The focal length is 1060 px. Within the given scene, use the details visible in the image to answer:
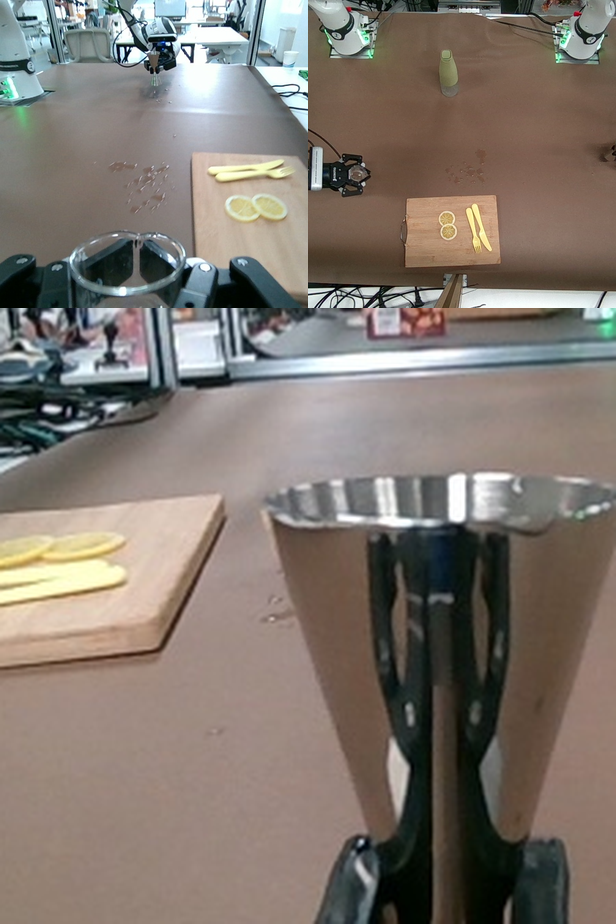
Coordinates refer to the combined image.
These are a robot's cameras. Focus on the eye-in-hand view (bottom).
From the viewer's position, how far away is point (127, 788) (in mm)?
456

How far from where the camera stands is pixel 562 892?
0.14 m

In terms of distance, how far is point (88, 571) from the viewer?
2.268ft

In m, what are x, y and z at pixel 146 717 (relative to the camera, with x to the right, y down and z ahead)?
(-0.072, 0.046, 0.522)

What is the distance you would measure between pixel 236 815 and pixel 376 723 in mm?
299

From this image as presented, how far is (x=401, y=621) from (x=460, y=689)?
0.035 feet

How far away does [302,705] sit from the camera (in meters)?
0.51

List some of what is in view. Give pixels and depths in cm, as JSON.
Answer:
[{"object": "metal cone-shaped cup", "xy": [444, 642], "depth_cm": 12.1}]

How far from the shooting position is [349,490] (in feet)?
0.51

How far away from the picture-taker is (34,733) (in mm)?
521

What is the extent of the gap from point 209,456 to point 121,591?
0.56 m

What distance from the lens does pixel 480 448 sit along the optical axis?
1111 millimetres

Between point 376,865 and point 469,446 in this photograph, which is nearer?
point 376,865

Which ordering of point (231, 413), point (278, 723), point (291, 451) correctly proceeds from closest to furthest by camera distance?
point (278, 723)
point (291, 451)
point (231, 413)

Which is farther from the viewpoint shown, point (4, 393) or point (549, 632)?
point (4, 393)

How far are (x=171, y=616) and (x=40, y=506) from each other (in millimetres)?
437

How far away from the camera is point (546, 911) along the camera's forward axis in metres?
0.14

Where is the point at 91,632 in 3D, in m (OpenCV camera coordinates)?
(-0.113, 0.007, 0.604)
